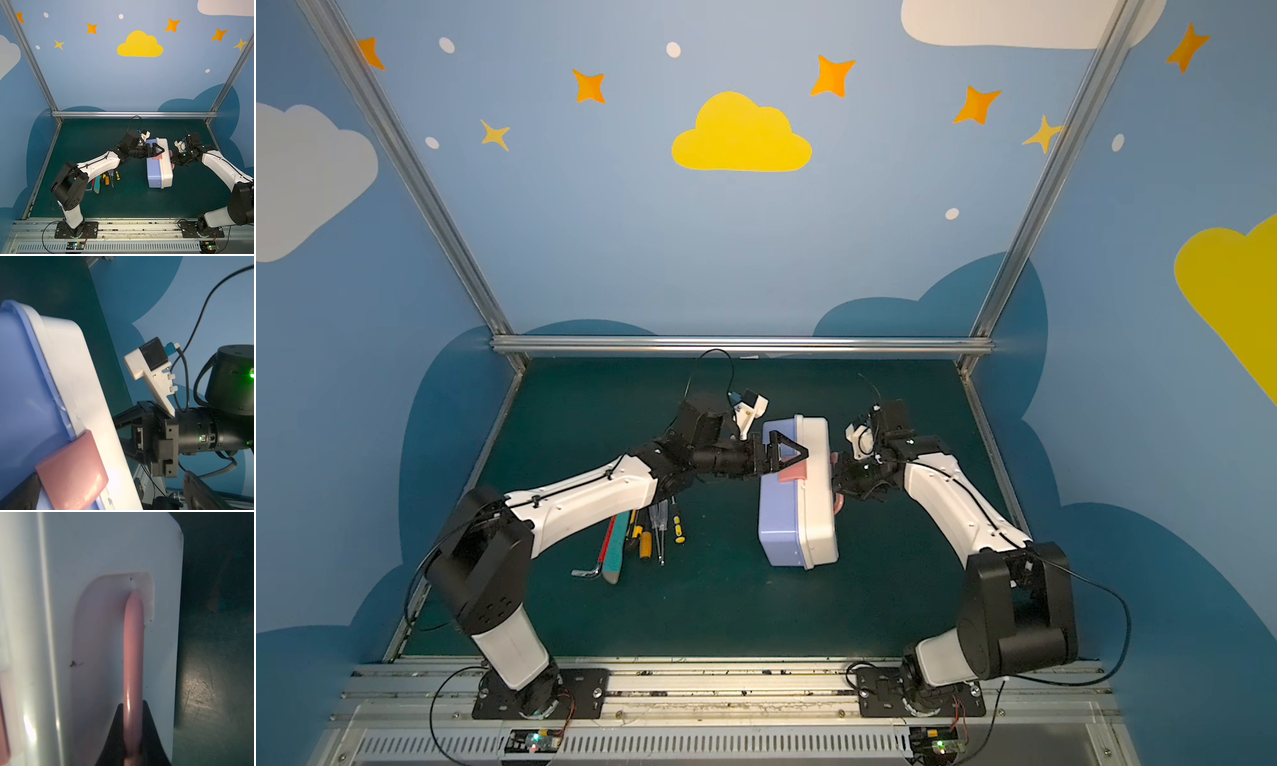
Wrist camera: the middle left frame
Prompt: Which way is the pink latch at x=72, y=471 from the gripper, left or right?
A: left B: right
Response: A

